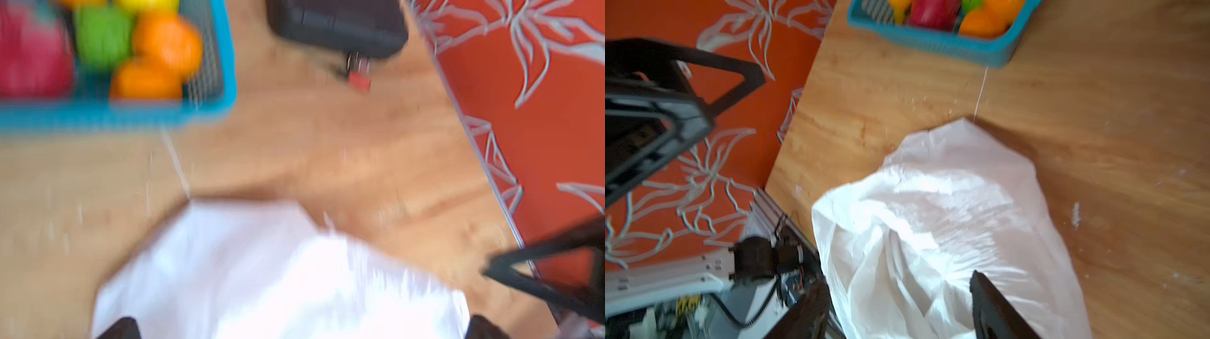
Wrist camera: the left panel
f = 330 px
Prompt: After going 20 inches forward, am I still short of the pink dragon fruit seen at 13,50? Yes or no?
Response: No.

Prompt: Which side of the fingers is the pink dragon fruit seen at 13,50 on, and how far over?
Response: 9.6 inches left.

